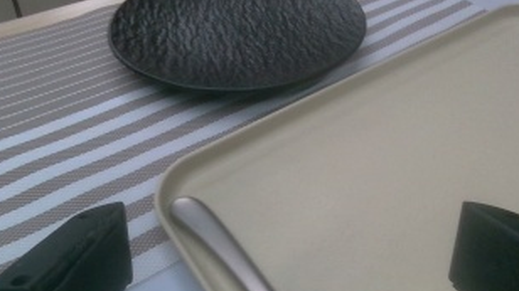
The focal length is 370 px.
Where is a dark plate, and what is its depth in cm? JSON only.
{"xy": [206, 41], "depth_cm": 30.1}
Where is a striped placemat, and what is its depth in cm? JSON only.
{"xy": [64, 132], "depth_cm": 24.5}
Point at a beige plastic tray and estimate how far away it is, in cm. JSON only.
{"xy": [472, 121], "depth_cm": 24.5}
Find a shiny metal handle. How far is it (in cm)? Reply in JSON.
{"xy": [191, 214], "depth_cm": 19.9}
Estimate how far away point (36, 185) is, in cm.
21.6
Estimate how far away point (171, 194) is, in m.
0.20
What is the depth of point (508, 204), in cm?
20.4
